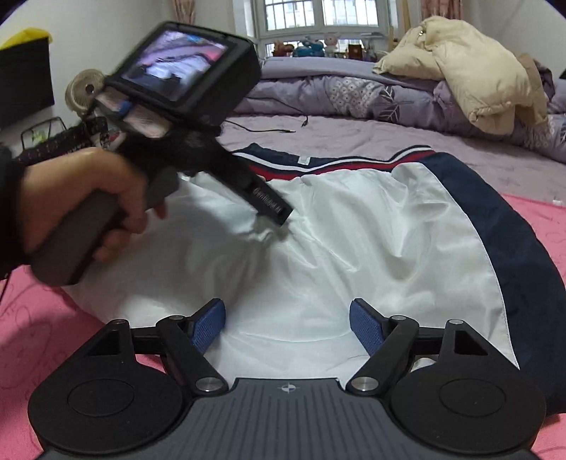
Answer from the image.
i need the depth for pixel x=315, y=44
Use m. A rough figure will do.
approximately 2.25 meters
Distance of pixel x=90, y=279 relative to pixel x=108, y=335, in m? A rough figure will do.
approximately 0.10 meters
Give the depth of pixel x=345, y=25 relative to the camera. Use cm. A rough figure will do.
approximately 209 centimeters
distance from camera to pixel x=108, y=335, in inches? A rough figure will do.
approximately 3 inches
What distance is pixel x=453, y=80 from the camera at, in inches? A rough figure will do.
approximately 19 inches
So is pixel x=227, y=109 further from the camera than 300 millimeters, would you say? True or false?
false
